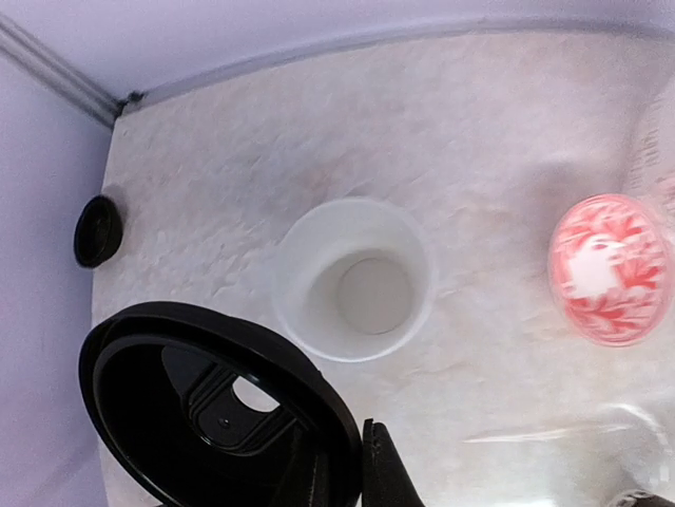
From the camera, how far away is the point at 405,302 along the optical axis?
31.0 cm

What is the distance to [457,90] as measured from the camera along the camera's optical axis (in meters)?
0.34

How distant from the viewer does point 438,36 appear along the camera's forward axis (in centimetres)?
36.0

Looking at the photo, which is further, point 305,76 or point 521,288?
point 305,76

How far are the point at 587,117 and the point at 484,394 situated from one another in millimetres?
288

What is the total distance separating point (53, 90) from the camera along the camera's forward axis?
0.37 m

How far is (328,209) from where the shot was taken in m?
0.21

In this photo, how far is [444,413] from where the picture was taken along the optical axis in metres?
0.28

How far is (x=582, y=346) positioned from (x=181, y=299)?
0.38m

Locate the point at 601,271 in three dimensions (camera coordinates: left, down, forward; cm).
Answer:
(-22.3, 1.5, 26.1)

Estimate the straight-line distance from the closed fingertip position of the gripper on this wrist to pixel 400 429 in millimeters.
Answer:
221

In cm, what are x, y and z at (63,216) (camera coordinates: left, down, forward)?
(36.4, -5.1, 40.0)

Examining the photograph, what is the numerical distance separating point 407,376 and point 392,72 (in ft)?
0.99

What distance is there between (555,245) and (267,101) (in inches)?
12.71

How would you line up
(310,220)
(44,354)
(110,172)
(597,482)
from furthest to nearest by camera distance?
(110,172) > (44,354) > (597,482) > (310,220)

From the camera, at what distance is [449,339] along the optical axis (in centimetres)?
29.4

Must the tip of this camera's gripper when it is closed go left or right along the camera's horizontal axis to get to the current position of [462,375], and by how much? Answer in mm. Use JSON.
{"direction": "right", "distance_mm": 101}

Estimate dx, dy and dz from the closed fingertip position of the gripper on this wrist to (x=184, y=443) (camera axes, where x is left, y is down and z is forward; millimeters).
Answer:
(55, 15, 17)

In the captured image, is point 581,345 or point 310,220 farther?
point 581,345

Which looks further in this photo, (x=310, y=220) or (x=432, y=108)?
(x=432, y=108)

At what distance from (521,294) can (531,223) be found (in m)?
0.06

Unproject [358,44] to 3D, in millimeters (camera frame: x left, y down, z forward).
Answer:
(-22, -239, 381)

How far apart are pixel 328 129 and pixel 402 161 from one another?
83 mm

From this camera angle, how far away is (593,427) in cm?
24.7

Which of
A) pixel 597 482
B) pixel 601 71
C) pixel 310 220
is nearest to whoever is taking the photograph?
pixel 310 220

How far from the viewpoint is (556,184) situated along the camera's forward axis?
0.30 m

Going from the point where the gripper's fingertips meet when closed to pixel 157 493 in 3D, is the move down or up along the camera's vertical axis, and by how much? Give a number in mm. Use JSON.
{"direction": "down", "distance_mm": 34}
